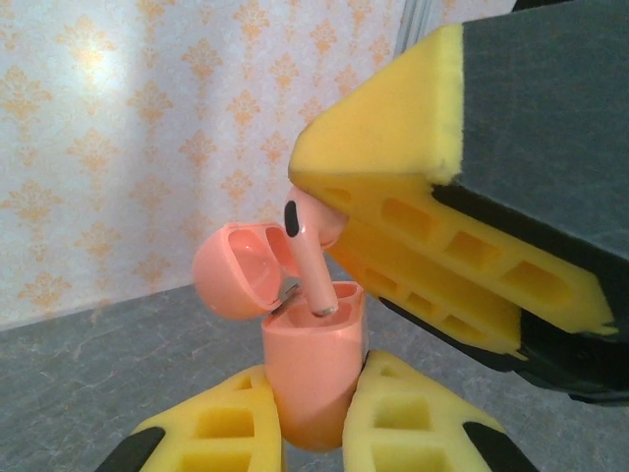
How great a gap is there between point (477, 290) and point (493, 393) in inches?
20.24

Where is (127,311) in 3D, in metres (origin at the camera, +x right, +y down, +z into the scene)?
(-0.264, 0.107, 0.556)

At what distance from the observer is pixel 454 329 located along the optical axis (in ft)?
0.333

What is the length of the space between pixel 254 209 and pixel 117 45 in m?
0.323

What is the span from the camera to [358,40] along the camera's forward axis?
692 millimetres

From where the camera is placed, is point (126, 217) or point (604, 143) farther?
point (126, 217)

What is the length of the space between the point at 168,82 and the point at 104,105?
0.088 meters

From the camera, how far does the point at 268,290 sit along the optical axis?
87 mm

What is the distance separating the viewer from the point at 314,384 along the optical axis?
0.074 m

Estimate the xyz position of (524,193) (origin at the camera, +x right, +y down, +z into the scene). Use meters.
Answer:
(0.030, -0.006, 0.053)

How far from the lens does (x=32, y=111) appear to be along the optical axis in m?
0.430

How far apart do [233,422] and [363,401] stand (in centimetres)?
2.4

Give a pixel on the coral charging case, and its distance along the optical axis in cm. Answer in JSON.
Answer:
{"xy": [316, 369], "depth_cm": 7.3}

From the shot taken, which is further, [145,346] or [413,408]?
[145,346]

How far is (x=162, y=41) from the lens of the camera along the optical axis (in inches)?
19.26

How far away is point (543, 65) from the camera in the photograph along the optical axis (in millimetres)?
62

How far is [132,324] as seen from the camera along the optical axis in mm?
531

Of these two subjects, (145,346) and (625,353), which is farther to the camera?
(145,346)

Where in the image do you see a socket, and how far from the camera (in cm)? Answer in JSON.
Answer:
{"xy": [333, 296], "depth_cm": 8.2}

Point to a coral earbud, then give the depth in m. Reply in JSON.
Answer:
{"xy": [313, 247], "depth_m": 0.078}
